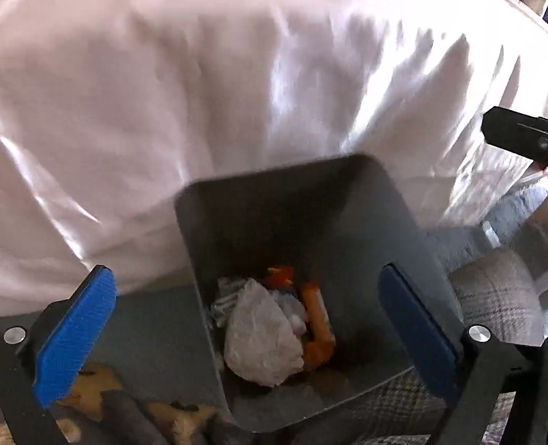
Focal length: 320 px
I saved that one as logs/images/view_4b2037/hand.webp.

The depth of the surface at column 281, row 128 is 0.216m.
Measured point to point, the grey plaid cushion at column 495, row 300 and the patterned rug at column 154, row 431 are 0.396m apart.
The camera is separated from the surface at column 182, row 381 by 0.343m.
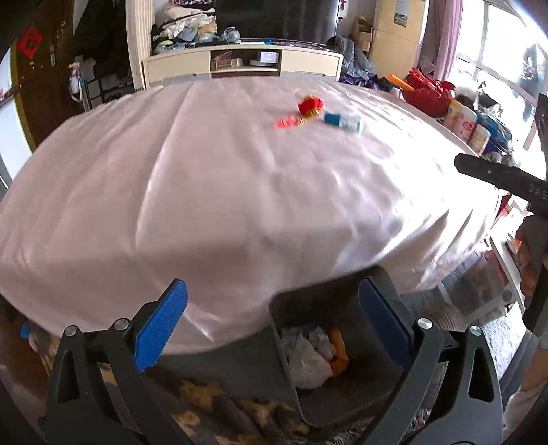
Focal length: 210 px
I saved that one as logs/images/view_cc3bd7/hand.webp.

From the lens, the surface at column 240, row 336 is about 0.301m away.
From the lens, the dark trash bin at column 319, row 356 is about 0.329m away.
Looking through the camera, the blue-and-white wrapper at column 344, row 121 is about 0.261m away.
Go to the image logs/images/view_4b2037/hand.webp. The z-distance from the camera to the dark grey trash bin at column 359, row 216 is 0.337m.
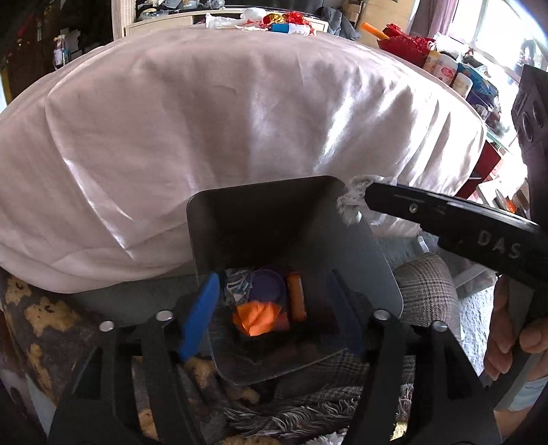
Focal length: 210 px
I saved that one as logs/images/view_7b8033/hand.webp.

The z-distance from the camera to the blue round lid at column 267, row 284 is 0.375m.
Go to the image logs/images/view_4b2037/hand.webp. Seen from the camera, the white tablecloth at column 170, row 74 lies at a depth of 0.145m.
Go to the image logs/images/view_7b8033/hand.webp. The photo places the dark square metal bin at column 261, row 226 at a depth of 0.298m.
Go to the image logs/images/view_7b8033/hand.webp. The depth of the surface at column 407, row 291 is 0.267m.
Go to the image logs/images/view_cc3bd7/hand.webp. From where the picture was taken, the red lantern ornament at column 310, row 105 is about 0.267m away.
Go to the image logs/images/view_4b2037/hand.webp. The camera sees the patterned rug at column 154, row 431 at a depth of 0.279m.
